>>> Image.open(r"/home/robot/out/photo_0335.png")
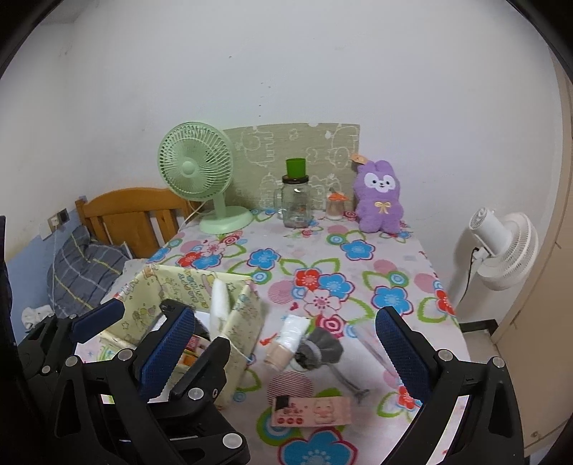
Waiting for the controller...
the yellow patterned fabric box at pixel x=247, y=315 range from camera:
27 centimeters
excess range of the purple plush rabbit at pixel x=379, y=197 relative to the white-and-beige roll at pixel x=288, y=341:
25 centimeters
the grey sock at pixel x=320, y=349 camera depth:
26 centimeters
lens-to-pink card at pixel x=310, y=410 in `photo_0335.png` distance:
20 centimeters
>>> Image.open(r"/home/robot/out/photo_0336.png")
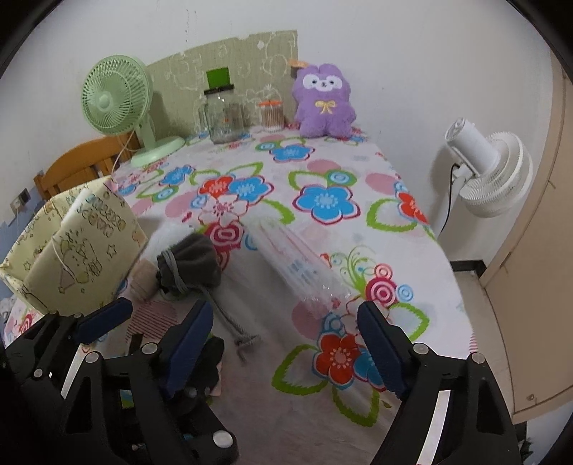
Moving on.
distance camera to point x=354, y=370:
13 centimeters
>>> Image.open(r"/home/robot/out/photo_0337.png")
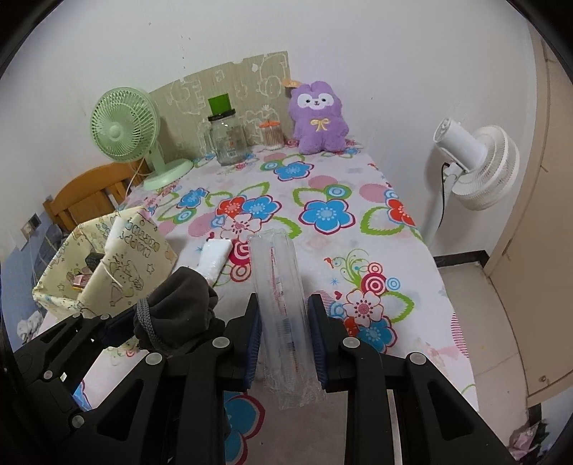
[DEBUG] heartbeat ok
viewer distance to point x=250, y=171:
48 centimeters
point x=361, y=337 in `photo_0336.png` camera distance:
14 centimeters
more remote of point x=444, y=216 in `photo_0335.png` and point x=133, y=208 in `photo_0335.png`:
point x=133, y=208 in `photo_0335.png`
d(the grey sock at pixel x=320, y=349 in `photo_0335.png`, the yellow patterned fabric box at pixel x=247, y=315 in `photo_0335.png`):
10 centimeters
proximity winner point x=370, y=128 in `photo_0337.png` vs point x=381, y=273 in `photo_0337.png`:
point x=381, y=273 in `photo_0337.png`
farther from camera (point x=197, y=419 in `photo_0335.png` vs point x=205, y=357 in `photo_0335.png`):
point x=205, y=357 in `photo_0335.png`
